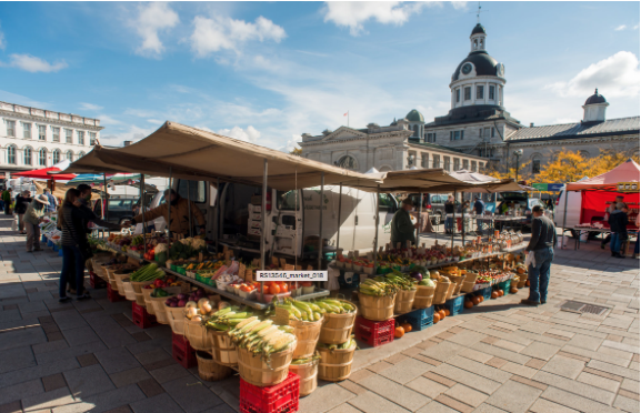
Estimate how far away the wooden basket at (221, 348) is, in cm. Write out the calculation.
Opposite edges: (208, 329), (236, 366)
Actual size ≈ 41.6 cm
Size in the image = √((236 − 208)² + (366 − 329)²) = 46 px
Focal length ≈ 350 px
Depth = focal length × actual size ÷ size in the image = 350 × 41.6 ÷ 46 = 316.5 cm
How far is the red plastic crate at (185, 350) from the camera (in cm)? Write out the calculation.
Opposite edges: (181, 334), (186, 368)
Actual size ≈ 36.7 cm
Size in the image = √((186 − 181)² + (368 − 334)²) = 34 px
Depth = focal length × actual size ÷ size in the image = 350 × 36.7 ÷ 34 = 377.8 cm
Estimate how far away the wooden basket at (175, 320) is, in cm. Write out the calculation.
Opposite edges: (176, 306), (176, 333)
Actual size ≈ 29.3 cm
Size in the image = 333 − 306 = 27 px
Depth = focal length × actual size ÷ size in the image = 350 × 29.3 ÷ 27 = 379.8 cm
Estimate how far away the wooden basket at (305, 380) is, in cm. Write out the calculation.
Opposite edges: (304, 360), (304, 396)
Actual size ≈ 33.2 cm
Size in the image = 396 − 360 = 36 px
Depth = focal length × actual size ÷ size in the image = 350 × 33.2 ÷ 36 = 322.8 cm
